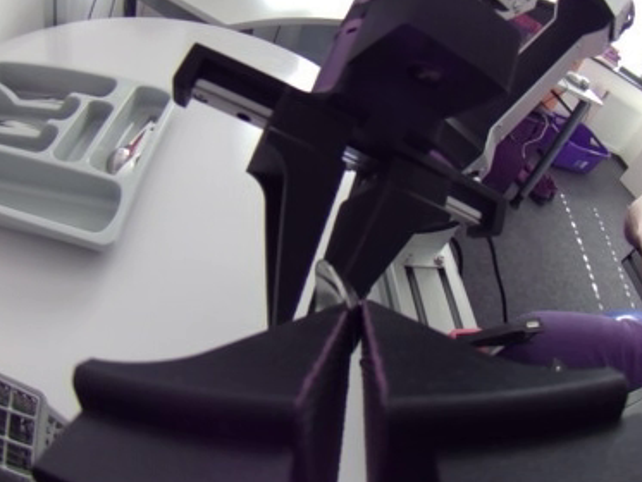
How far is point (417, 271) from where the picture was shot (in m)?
0.402

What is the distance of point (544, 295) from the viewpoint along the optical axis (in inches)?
57.95

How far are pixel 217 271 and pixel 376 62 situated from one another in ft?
1.012

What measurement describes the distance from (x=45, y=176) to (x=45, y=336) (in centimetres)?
18.6

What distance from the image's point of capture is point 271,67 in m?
0.690

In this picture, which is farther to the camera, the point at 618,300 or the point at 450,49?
the point at 618,300

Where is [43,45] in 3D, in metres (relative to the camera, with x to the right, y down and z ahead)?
(-0.579, -0.371, 0.570)

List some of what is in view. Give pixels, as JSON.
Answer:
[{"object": "organizer", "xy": [9, 185]}]

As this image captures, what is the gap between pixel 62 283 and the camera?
32.7 cm

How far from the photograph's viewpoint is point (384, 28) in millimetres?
108

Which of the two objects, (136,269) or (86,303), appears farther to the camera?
(136,269)

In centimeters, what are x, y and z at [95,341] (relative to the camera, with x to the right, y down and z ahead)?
(-20.5, 9.4, 30.4)

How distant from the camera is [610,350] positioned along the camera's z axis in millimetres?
617

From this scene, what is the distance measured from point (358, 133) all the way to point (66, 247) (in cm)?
35.5

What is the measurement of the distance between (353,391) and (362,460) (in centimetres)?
6.6

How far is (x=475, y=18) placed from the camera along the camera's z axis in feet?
0.326

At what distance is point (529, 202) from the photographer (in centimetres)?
188.9

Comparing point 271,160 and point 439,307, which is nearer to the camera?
point 271,160
